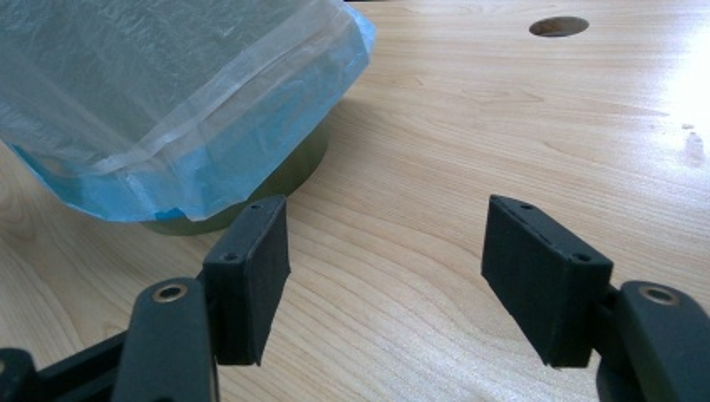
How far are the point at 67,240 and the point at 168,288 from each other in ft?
0.860

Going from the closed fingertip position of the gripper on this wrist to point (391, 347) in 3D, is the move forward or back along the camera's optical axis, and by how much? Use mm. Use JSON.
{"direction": "forward", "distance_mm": 40}

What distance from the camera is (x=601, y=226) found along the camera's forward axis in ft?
0.566

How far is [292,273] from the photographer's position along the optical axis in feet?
0.634

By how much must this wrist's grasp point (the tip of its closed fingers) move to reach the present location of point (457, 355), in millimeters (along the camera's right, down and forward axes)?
(33, 53, 32)

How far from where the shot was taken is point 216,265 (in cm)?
7.0

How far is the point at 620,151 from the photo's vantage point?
20.5cm

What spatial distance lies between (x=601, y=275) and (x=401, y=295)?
108 millimetres

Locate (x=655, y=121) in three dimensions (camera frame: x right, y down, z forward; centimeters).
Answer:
(18.2, -4.8, 21.7)

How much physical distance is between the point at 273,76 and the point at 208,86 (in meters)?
0.029

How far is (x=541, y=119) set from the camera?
0.794 ft

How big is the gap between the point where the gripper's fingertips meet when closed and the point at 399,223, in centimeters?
9.2

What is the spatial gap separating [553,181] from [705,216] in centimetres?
6.4

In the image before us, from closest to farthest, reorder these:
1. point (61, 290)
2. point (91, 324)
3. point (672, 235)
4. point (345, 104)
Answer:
point (672, 235)
point (91, 324)
point (61, 290)
point (345, 104)

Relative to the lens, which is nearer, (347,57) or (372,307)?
(372,307)

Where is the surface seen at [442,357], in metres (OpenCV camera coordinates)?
(0.036, 0.062, 0.145)

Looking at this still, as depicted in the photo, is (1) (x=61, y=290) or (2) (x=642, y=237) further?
(1) (x=61, y=290)

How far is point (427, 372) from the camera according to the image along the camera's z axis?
0.142 meters

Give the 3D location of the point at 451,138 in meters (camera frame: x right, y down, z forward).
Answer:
(0.067, -0.044, 0.249)

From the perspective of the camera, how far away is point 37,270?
0.246 m

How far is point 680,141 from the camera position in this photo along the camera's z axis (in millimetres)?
200

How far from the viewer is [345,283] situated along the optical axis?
0.181m

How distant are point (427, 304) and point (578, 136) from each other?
148 millimetres

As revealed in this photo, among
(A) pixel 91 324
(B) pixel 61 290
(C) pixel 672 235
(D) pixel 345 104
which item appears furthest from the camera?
(D) pixel 345 104

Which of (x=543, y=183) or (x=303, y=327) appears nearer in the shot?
(x=303, y=327)

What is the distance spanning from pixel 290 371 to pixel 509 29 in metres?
0.365

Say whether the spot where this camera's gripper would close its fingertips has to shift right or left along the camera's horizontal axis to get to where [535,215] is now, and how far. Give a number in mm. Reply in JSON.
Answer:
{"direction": "right", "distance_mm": 35}
